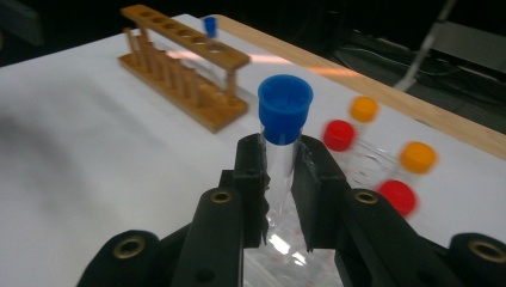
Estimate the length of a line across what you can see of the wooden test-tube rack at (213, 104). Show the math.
True size ≈ 10.1 cm
Edges: (166, 96), (198, 31)
Apparent size = √((198 − 166)² + (96 − 31)²) = 72 px
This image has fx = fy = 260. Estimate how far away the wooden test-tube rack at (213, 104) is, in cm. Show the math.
Depth = focal length × true size / apparent size = 260 × 10.1 / 72 = 36.5 cm
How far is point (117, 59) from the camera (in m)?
0.434
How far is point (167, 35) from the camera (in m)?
0.349
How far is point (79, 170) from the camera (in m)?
0.288
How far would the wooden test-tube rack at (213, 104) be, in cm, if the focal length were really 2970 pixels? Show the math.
Depth = focal length × true size / apparent size = 2970 × 10.1 / 72 = 416.6 cm
